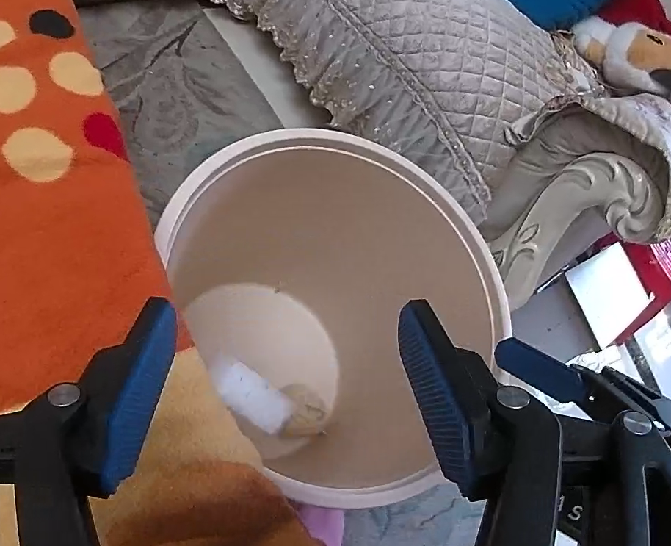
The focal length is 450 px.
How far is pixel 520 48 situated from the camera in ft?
2.104

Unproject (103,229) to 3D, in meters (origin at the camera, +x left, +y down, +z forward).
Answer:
(0.094, -0.016, 0.168)

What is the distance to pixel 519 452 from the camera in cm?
7.0

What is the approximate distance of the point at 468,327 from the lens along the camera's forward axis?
0.361m

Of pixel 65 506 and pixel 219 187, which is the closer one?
pixel 65 506

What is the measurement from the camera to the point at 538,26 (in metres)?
0.757

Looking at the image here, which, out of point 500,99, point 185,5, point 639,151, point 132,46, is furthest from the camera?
point 185,5

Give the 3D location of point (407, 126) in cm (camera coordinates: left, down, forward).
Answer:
(-11.9, -23.3, 69.7)

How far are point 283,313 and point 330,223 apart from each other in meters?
0.162

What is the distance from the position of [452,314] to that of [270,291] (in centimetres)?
23.6

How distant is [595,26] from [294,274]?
855 millimetres

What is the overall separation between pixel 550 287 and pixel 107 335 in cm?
83.3

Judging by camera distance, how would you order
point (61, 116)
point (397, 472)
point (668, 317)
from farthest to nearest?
point (668, 317)
point (397, 472)
point (61, 116)

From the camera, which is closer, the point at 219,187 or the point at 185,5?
the point at 219,187

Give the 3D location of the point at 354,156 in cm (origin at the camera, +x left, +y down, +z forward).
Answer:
(-1.5, -9.0, 34.8)

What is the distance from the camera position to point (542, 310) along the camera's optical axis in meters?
0.825

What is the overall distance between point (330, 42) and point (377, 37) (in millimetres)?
130

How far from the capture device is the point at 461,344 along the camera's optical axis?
1.192 ft

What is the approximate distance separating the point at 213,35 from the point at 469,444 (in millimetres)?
1126

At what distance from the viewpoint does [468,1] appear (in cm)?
64.8

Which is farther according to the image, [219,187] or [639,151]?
[639,151]

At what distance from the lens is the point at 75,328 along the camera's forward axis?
146 millimetres

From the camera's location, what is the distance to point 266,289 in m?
0.535
